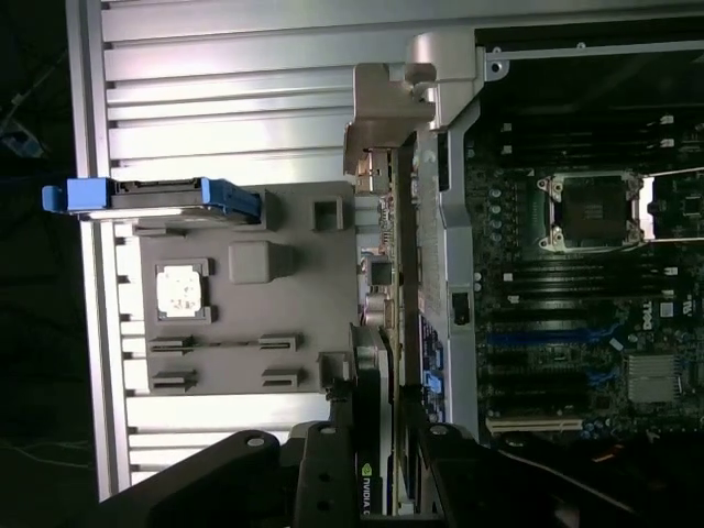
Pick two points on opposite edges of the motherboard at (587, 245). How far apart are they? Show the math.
Actual size ~ 30.6 cm
Edges: (583, 116), (594, 439)
Size in the image = sqrt((594 - 583)**2 + (439 - 116)**2) = 323 px
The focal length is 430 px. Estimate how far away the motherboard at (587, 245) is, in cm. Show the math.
Distance = focal length * actual size / size in the image = 430 * 30.6 / 323 = 40.7 cm
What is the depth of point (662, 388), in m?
0.405
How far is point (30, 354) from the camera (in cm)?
143.3
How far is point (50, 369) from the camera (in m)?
1.428
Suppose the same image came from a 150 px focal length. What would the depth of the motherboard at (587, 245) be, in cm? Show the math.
Distance = focal length * actual size / size in the image = 150 * 30.6 / 323 = 14.2 cm
